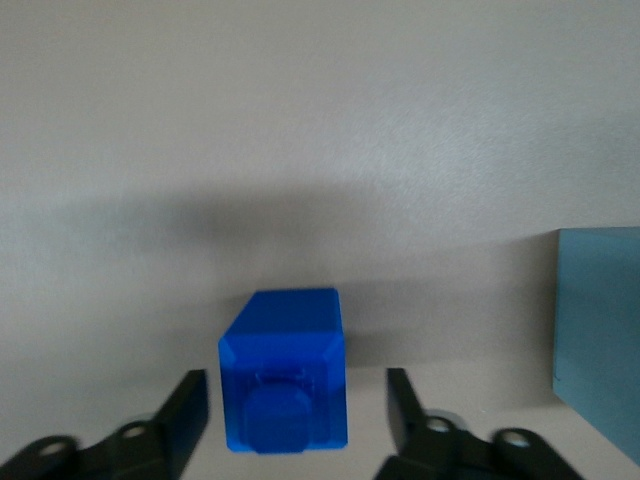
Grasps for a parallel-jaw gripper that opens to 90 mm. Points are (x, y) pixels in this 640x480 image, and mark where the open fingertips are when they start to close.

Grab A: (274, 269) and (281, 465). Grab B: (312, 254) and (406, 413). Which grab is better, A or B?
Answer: A

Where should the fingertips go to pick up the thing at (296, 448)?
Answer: [[205, 375], [372, 369]]

